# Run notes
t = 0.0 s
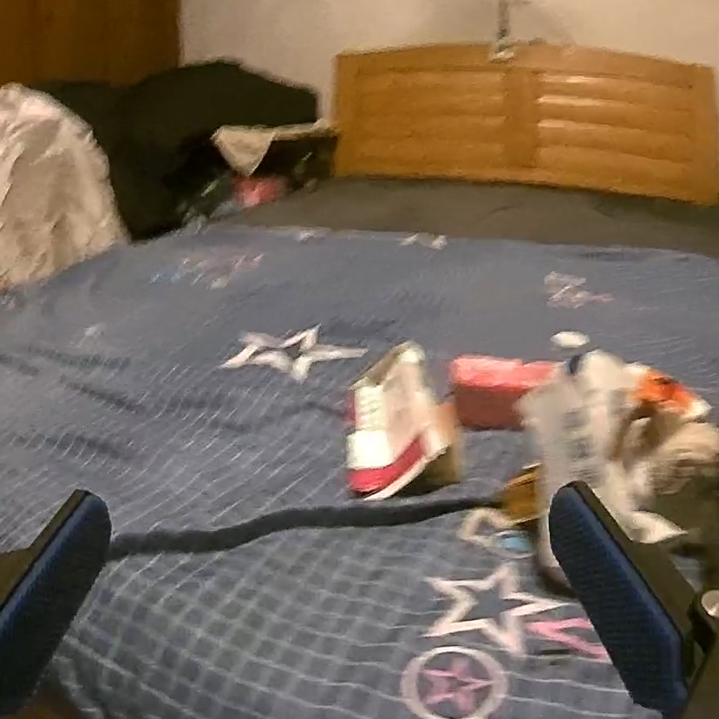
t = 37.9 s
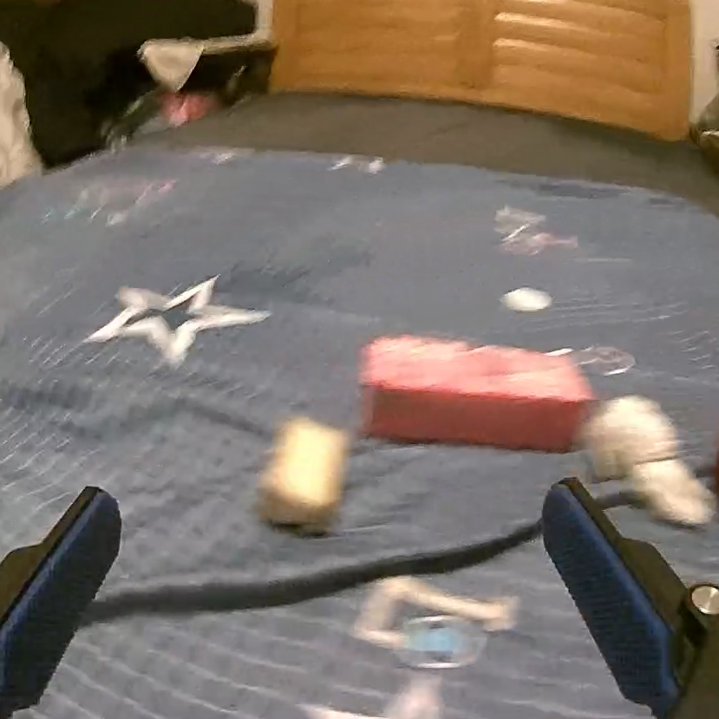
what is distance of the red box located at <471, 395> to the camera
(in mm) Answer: 288 mm
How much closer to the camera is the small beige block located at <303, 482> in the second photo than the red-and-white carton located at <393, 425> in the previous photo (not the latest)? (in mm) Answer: 121 mm
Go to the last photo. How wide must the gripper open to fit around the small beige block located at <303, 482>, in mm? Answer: 39 mm
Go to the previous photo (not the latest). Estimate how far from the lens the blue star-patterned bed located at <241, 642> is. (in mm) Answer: 218 mm
